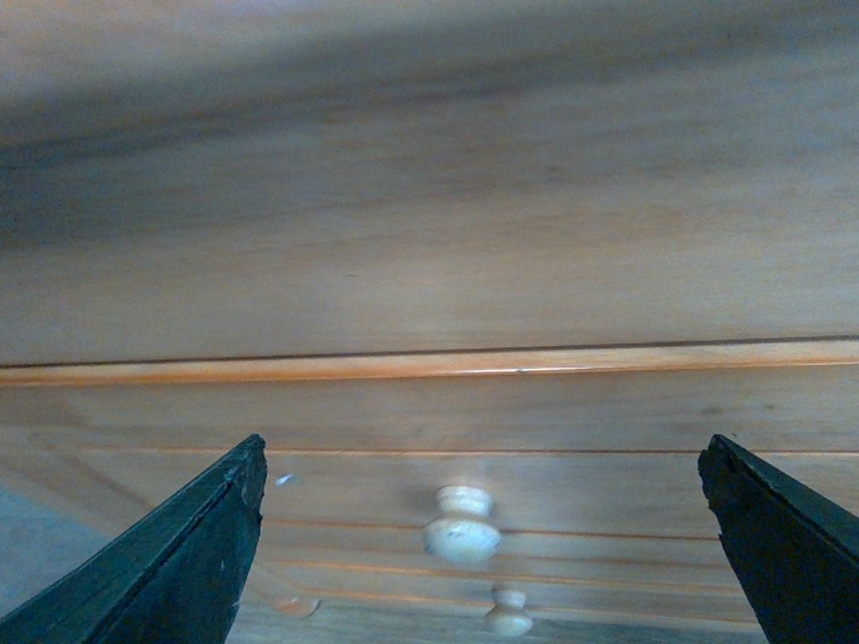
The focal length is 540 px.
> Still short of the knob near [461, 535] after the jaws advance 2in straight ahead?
No.
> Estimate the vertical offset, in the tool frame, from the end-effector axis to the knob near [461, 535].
2.5in down.
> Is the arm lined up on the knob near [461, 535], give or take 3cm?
No.
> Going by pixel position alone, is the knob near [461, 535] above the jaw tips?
No.
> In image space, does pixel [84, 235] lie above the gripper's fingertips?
Yes.
